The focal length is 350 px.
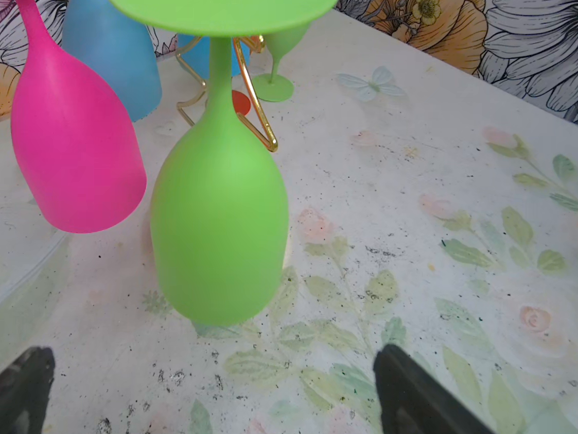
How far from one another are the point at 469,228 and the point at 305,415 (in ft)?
0.934

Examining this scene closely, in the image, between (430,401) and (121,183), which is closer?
(430,401)

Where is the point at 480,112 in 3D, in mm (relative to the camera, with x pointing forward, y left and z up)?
(616, -295, 161)

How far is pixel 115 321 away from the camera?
0.332 m

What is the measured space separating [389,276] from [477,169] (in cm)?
22.5

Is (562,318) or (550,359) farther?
(562,318)

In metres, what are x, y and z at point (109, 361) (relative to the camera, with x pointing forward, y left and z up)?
(0.312, 0.168, -0.125)

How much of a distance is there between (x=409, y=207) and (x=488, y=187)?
117 mm

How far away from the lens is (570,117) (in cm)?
69.7

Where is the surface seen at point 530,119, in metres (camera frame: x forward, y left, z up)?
(0.618, -0.362, 0.148)

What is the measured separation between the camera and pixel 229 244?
0.161m

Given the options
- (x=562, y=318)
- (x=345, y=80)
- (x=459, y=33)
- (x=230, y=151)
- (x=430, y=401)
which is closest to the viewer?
(x=430, y=401)

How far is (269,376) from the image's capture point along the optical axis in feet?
1.100

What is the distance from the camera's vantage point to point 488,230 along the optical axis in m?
0.475

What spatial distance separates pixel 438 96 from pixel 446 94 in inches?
0.60

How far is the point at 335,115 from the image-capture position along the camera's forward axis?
0.566 meters

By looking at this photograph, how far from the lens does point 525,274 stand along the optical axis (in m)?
0.447

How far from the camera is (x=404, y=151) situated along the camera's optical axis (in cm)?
53.7

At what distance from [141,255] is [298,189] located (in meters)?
0.212

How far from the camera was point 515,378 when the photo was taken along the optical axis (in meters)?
0.380

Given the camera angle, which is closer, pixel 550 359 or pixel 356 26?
pixel 550 359

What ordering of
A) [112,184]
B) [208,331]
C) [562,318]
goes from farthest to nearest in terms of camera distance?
[562,318] → [208,331] → [112,184]

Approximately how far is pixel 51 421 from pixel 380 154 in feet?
1.564
